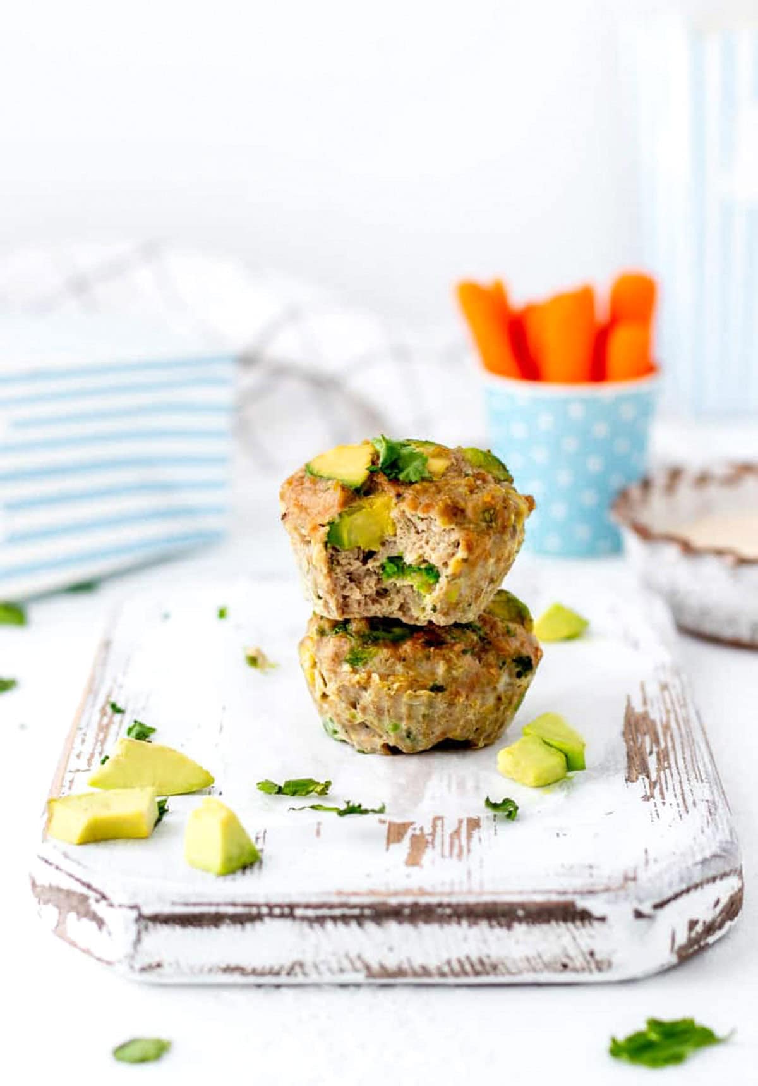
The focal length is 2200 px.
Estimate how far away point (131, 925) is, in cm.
52.8
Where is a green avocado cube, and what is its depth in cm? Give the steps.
Pixel: (531, 762)
Edge pixels: (498, 756), (566, 768)
Apparent size = √((566 - 498)² + (768 - 756)²) = 69 px
Physical size ≈ 1.8 cm
Depth = focal length · physical size / apparent size = 2200 · 1.8 / 69 = 57.4 cm
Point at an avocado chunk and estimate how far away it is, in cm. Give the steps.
Pixel: (150, 769)
Edge pixels: (100, 766), (210, 774)
Apparent size = √((210 - 100)² + (774 - 766)²) = 110 px
Physical size ≈ 2.9 cm
Depth = focal length · physical size / apparent size = 2200 · 2.9 / 110 = 58.0 cm
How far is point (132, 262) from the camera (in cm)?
102.0
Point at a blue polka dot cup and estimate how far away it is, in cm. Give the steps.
Pixel: (571, 454)
Edge pixels: (563, 385), (582, 556)
Apparent size = √((582 - 563)² + (556 - 385)²) = 172 px
Physical size ≈ 6.5 cm
Depth = focal length · physical size / apparent size = 2200 · 6.5 / 172 = 83.1 cm
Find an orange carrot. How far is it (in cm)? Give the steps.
Pixel: (567, 335)
Edge pixels: (560, 380), (575, 290)
Apparent size = √((575 - 560)² + (380 - 290)²) = 91 px
Physical size ≈ 3.4 cm
Depth = focal length · physical size / apparent size = 2200 · 3.4 / 91 = 82.2 cm
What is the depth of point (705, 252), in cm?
103.5
